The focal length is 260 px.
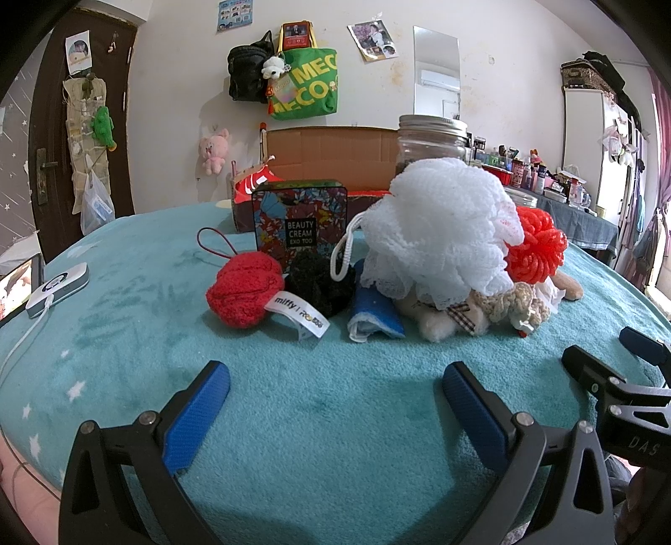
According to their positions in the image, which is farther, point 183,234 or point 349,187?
point 349,187

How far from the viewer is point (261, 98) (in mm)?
962

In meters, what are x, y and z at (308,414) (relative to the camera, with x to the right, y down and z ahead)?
(-0.011, 0.049, 0.094)

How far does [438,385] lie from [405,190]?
0.309ft

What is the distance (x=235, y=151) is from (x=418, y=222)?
143.2cm

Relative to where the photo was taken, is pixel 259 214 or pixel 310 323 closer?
pixel 310 323

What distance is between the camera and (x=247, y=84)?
87.1cm

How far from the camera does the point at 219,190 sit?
129.5cm

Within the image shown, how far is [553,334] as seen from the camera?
0.130 metres

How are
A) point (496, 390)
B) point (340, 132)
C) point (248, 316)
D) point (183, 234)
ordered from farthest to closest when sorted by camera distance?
point (340, 132), point (183, 234), point (248, 316), point (496, 390)

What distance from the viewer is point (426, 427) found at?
0.088m

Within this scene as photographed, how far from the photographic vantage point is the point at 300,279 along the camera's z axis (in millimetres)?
140

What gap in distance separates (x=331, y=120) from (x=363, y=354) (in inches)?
54.76

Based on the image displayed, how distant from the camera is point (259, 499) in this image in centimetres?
6.1

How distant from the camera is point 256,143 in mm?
1181

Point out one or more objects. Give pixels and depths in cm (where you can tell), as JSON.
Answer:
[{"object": "cable", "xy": [48, 303]}, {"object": "tin", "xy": [300, 221], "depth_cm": 18.0}, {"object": "black scrunchie", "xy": [318, 278], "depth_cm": 14.1}, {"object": "folded blue cloth", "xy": [375, 315], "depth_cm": 12.8}, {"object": "cream plush", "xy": [456, 315], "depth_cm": 13.3}, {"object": "white mesh pouf", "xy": [440, 226]}]

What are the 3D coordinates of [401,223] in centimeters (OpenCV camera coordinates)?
(3.1, -3.2, 11.7)

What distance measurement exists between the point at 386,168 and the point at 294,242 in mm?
402
